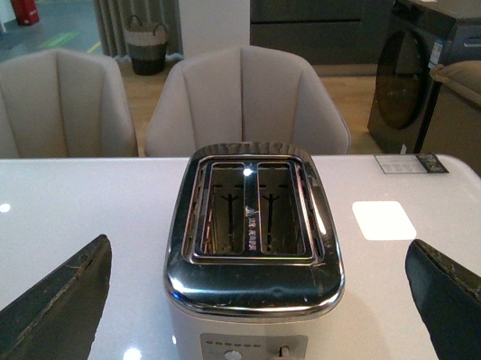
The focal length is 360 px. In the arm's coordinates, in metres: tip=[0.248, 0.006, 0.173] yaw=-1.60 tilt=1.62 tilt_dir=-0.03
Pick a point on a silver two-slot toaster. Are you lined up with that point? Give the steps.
Silver two-slot toaster: pixel (254, 247)
Going straight down, the gripper lands: below the picture
Error right in the picture ≈ 0.010 m
Error up in the picture ≈ 0.161 m
Picture right, in the arm's axes = (cos(yaw), sin(yaw)) = (cos(-1.60), sin(-1.60)) = (-0.029, -1.000)
Picture up, in the arm's axes = (-sin(yaw), cos(yaw)) = (1.000, -0.029)
Move = error right × picture right + error up × picture up = 0.010 × (-0.029, -1.000) + 0.161 × (1.000, -0.029) = (0.161, -0.015) m
New position = tip + move = (0.248, 0.006) + (0.161, -0.015) = (0.409, -0.009) m
Length of the move = √(0.161² + (-0.015)²) = 0.162 m
Lined up (within 0.02 m)? 0.162 ≥ 0.02, so no
